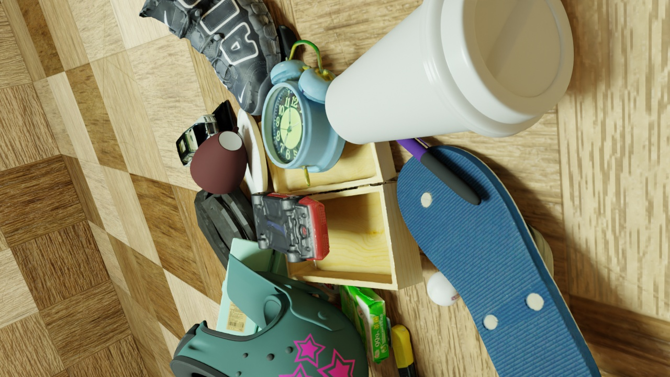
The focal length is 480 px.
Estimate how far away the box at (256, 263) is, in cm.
79.0
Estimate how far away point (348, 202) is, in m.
0.61
